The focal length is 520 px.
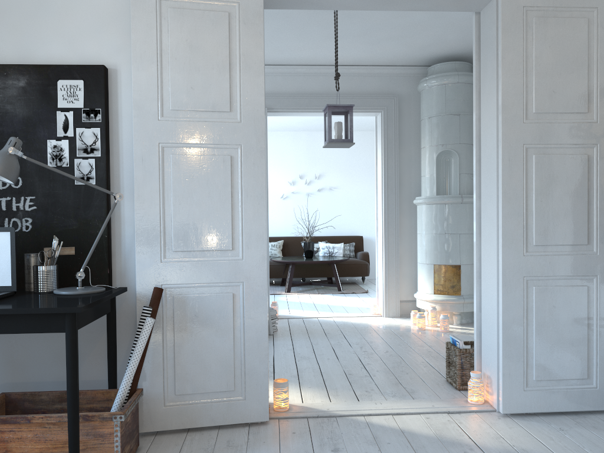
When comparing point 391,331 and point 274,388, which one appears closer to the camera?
point 274,388

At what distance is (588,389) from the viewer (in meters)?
2.88

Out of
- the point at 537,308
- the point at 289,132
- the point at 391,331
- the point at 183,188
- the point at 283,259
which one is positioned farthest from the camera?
the point at 289,132

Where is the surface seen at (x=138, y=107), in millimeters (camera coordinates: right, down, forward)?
(-818, -645, 2614)

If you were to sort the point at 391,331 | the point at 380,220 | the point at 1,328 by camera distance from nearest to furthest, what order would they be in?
1. the point at 1,328
2. the point at 391,331
3. the point at 380,220

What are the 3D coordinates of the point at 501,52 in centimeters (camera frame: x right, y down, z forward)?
(107, -99, 281)

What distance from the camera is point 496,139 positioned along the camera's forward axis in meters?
2.91

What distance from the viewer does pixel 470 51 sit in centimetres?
535

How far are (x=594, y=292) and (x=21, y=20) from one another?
3.40 m

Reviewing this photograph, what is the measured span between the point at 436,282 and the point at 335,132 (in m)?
2.13

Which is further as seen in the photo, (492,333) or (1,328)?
(492,333)

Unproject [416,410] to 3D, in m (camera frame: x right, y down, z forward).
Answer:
(0.64, 0.98, 2.95)

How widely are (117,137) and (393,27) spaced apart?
2.92 m

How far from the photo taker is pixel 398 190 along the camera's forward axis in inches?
232

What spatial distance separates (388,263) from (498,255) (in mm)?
2988

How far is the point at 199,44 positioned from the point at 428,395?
7.96 feet

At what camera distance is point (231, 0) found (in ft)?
8.86

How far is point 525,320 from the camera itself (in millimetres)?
2852

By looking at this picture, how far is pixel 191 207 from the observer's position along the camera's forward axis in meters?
2.68

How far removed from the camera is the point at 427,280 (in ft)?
18.1

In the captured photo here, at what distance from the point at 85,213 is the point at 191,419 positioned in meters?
1.20

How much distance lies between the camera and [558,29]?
2824 millimetres

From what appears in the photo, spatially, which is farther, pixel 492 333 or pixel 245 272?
pixel 492 333
